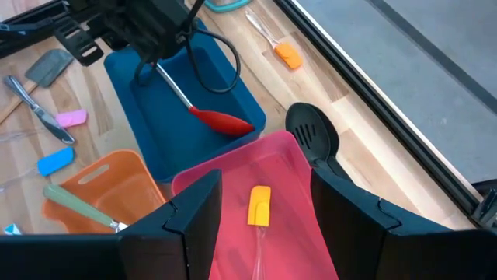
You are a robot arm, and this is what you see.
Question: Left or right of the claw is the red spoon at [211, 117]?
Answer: left

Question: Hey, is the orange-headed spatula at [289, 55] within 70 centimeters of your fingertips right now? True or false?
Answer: true

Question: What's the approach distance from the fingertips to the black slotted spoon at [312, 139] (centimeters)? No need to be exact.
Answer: approx. 29 centimeters

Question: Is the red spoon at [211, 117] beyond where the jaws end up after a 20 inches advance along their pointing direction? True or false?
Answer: false

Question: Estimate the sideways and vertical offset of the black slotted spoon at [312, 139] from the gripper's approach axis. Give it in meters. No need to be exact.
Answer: right 0.10 meters, down 0.09 meters

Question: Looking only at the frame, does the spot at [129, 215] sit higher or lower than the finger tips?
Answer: lower

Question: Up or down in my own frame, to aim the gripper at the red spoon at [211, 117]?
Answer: down

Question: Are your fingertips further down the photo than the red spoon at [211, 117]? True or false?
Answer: true

